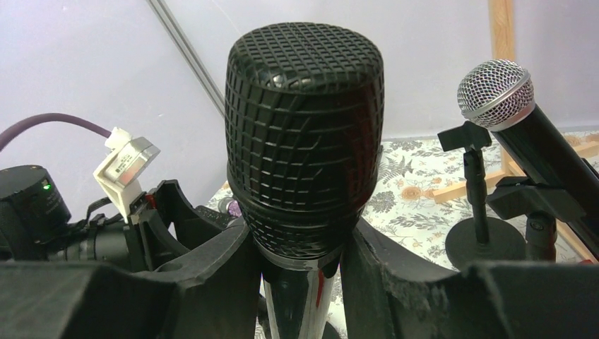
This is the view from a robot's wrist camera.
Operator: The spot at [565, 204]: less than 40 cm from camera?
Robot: yes
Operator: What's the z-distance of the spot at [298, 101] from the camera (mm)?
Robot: It's 65 mm away.
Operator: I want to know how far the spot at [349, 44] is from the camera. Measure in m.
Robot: Its depth is about 0.076 m.
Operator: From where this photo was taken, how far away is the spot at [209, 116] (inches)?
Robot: The camera is 39.1 in from the spot at [209, 116].
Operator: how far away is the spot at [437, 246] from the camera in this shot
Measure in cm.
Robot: Close to 50.9 cm.
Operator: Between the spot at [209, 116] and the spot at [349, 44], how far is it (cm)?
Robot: They're about 98.1 cm apart.
